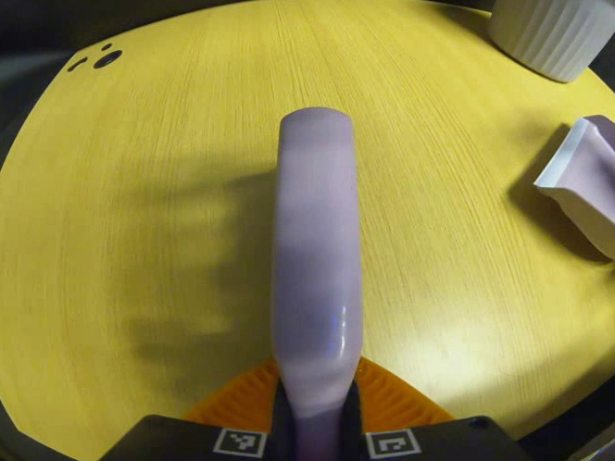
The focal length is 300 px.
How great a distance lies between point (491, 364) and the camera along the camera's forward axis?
17.3 cm

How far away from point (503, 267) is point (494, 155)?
124 mm

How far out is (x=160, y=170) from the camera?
0.244m

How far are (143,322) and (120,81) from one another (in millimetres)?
355

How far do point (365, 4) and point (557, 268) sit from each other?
1.688 feet

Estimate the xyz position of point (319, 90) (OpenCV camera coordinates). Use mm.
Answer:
(11, -161, 269)

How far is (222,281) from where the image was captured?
0.680ft

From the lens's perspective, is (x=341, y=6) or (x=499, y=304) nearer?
(x=499, y=304)

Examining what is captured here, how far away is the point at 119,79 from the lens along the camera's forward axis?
0.304 meters

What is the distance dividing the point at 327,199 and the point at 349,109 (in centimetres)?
18.5

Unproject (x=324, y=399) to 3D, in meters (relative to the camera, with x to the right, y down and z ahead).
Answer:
(0.006, 0.073, 0.095)

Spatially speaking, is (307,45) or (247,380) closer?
(247,380)

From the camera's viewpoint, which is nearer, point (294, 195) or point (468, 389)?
point (294, 195)

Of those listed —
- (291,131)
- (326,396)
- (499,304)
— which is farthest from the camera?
(499,304)

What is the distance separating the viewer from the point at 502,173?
22.9 centimetres

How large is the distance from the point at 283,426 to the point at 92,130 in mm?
381

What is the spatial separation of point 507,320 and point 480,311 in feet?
0.093

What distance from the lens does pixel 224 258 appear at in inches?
8.39

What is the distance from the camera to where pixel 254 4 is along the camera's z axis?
14.24 inches

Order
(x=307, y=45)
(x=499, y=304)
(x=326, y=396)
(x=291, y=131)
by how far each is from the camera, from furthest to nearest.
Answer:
(x=307, y=45) → (x=499, y=304) → (x=291, y=131) → (x=326, y=396)

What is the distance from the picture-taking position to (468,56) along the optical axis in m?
0.294

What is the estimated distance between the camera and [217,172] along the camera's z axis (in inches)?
9.42

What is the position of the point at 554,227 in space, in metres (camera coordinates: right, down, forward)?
(0.232, -0.002, 0.208)
